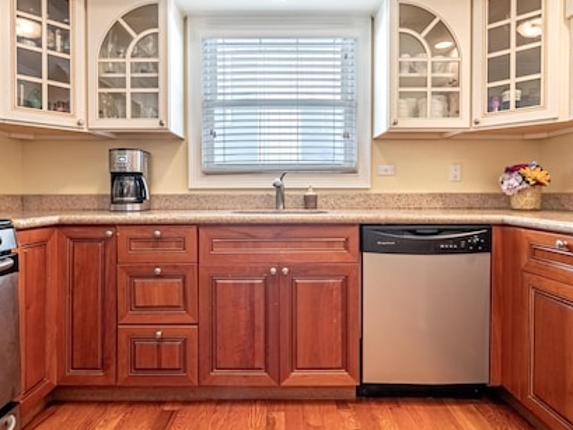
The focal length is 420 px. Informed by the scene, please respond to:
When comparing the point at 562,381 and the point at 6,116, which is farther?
the point at 6,116

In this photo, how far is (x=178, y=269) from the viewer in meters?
1.97

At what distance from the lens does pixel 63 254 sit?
75.9 inches

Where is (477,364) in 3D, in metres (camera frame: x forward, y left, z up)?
(2.02, -0.90, -0.70)

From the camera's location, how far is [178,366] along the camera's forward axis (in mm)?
1988

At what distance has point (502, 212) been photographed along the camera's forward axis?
7.58 ft

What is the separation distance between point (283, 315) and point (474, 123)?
1428 mm

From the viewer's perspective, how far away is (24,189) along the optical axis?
2485 millimetres

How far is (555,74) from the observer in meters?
1.99

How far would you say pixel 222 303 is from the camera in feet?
6.51

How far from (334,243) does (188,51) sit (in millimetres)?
1514

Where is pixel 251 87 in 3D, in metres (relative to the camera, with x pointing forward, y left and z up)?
(2.58, 0.22, 0.81)

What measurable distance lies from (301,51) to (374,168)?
2.85 feet

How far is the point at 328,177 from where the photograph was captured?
8.48ft

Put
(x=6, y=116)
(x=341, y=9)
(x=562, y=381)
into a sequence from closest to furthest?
(x=562, y=381) → (x=6, y=116) → (x=341, y=9)

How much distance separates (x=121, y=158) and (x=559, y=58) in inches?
88.7

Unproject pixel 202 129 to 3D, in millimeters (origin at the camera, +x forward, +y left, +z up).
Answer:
(2559, 526, 536)

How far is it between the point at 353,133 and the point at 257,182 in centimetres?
68

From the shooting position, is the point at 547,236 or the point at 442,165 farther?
the point at 442,165

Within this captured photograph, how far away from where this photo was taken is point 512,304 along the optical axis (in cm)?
193

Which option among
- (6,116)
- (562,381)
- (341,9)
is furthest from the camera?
(341,9)

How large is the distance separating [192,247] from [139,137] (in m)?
0.91
